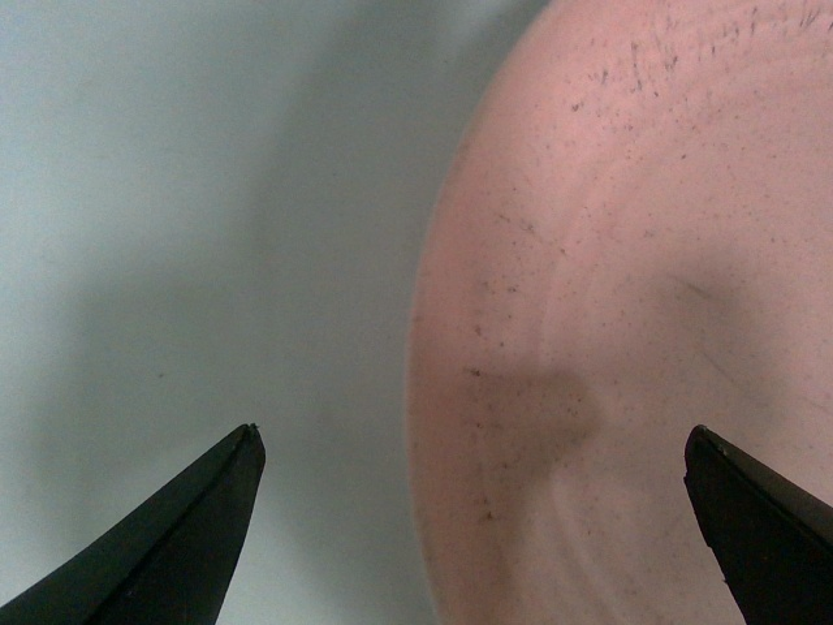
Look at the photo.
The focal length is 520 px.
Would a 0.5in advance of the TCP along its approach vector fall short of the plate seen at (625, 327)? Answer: yes
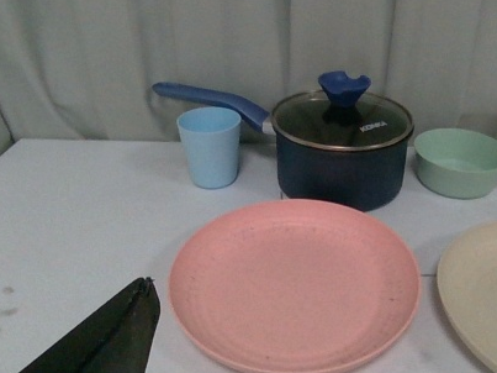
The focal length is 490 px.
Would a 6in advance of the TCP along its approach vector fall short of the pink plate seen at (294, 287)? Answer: yes
